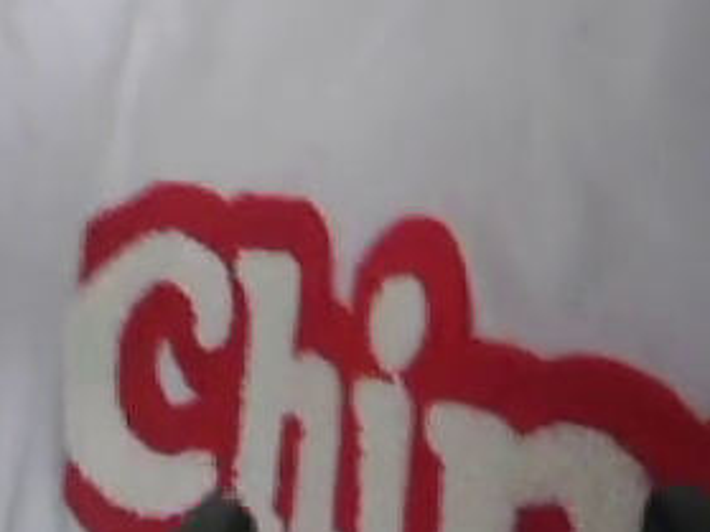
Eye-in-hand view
**Question:** I'd like the distance from the camera to the surface at (133, 286). Give it in inches. No need to be exact. Reply in plain English.
**Answer:** The surface at (133, 286) appears at a camera distance of 12 inches.

**Question:** Would you say the surface at (398, 291) sits under 21 inches away from the camera? Return a boolean.
**Answer:** true

**Question:** What's the difference between how far the surface at (362, 217) is and how far the surface at (637, 67) is from the camera (inches)? No need to be exact. Reply in plain English.
**Answer:** Along the optical axis, the surface at (362, 217) is offset behind the surface at (637, 67) by 2 inches.

**Question:** Give the depth of the surface at (57, 194) relative to the camera. Give it in inches. No need to be exact. Reply in plain English.
**Answer:** The distance from the camera to the surface at (57, 194) is 13 inches.

**Question:** So how far away from us is the surface at (517, 19) in this picture (inches)? No need to be exact. Reply in plain English.
**Answer:** From where the picture was taken, the surface at (517, 19) is about 9 inches away.

**Question:** Measure how far the surface at (398, 291) and the surface at (64, 120) are from each other. Give it in inches. No need to be exact. Reply in plain English.
**Answer:** Going straight from the surface at (398, 291) to the surface at (64, 120) covers 5 inches.

**Question:** How far away from the viewer does the surface at (64, 120) sit (inches)? No need to be exact. Reply in plain English.
**Answer:** The depth of the surface at (64, 120) is 13 inches.

